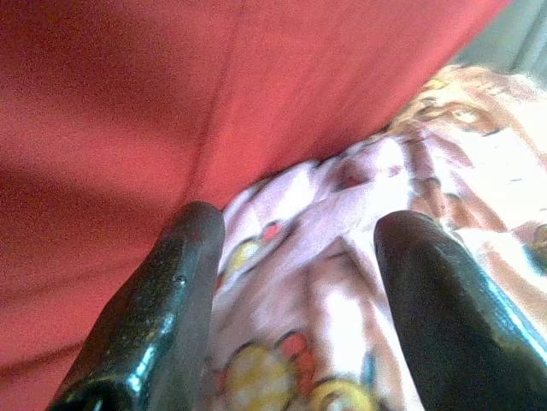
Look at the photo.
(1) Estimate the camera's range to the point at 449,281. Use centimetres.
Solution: 6.5 cm
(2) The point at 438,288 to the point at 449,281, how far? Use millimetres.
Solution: 3 mm
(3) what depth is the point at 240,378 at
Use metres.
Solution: 0.307 m
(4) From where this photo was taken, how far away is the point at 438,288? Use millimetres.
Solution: 67 mm
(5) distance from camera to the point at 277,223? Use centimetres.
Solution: 38.1 cm
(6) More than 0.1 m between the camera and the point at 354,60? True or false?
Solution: true
